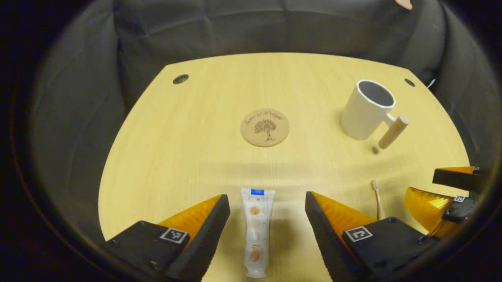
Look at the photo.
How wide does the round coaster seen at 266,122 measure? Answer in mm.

100 mm.

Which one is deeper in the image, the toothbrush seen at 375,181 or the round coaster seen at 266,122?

The round coaster.

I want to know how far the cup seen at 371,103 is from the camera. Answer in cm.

22.4 cm.

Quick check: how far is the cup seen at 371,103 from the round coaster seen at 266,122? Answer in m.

0.214 m.

